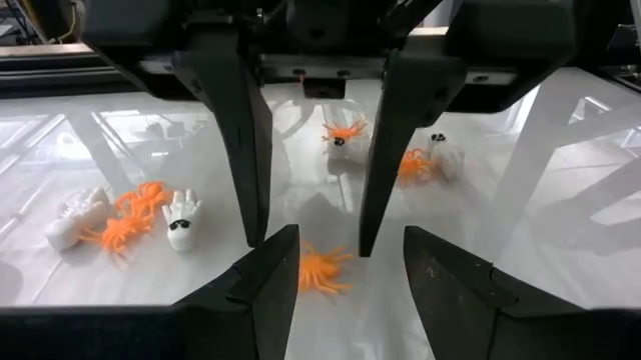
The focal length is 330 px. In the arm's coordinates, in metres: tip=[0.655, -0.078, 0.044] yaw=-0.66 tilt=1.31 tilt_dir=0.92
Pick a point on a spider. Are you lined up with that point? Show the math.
Spider: pixel (318, 265)
Spot straight below the gripper: (350, 298)
Gap right in the image ≈ -0.013 m
Gap up in the image ≈ 0.015 m
Image right, in the arm's axes = (cos(yaw), sin(yaw)) = (cos(-0.66), sin(-0.66)) = (0.790, -0.613)
Image up, in the arm's axes = (-sin(yaw), cos(yaw)) = (0.613, 0.790)
Move = gap right * image right + gap up * image up = -0.013 * (0.790, -0.613) + 0.015 * (0.613, 0.790) = (-0.001, 0.020) m
New position = tip + move = (0.655, -0.078) + (-0.001, 0.020) = (0.654, -0.058) m
Distance to move = sqrt((-0.001)^2 + 0.020^2) = 0.02002 m
Lined up (within 0.02 m)? 0.02002 >= 0.02, so no
